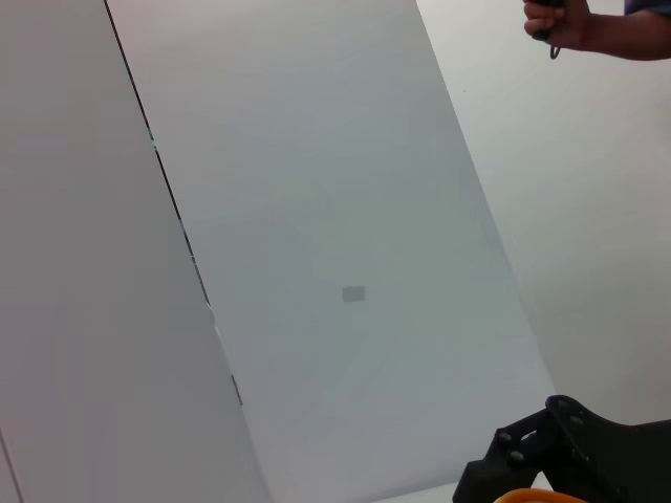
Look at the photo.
The additional distance from the camera to the spot at x=617, y=100, beyond the spot at x=133, y=235, is 97 centimetres.
The depth at the spot at x=511, y=89 is 180 centimetres.
The spot at x=273, y=116 lies at roughly 87 centimetres from the camera.
The z-distance from the camera to the spot at x=230, y=58 is 88 centimetres.
The z-distance from the camera to the spot at x=599, y=109 is 175 centimetres.
Measured in 3D, the distance from the spot at x=273, y=116 to the spot at x=599, y=109 is 121 centimetres.
From where the picture was taken, the spot at x=219, y=203 is about 89 centimetres away.
